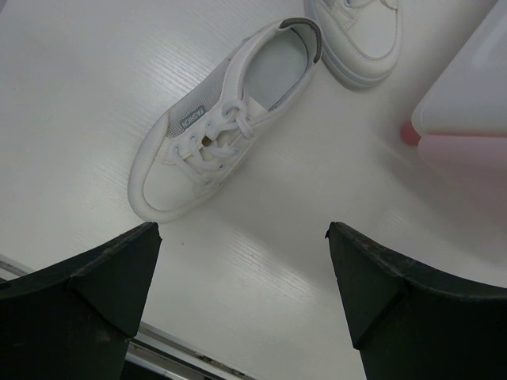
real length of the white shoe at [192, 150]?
227 millimetres
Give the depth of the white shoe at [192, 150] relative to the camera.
274 millimetres
